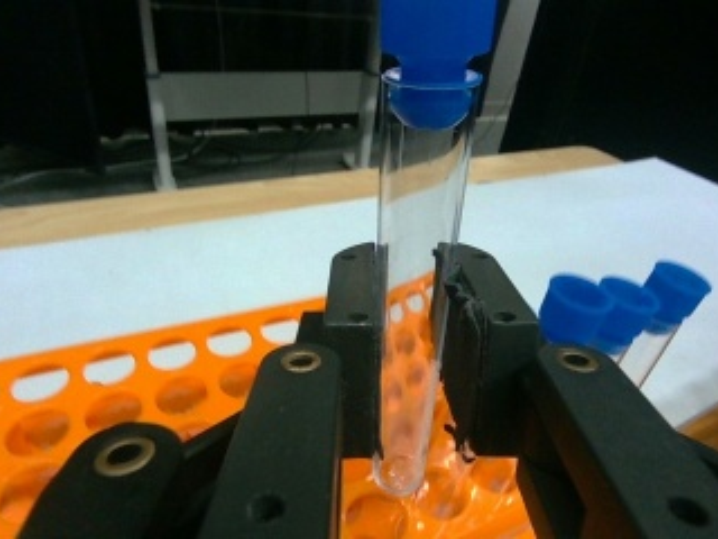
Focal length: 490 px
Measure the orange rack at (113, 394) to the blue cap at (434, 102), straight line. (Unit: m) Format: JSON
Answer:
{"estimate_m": 0.16}
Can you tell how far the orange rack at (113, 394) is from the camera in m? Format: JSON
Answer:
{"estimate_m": 0.17}
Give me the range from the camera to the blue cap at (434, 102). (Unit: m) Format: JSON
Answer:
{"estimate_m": 0.06}
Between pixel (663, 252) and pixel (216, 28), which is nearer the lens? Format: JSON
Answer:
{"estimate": "pixel (663, 252)"}
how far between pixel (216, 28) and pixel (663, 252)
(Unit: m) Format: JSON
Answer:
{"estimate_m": 1.83}
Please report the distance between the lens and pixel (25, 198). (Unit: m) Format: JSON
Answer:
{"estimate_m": 1.58}
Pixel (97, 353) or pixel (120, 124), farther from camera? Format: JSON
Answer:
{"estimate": "pixel (120, 124)"}
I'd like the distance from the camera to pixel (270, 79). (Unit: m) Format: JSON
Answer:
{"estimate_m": 1.66}
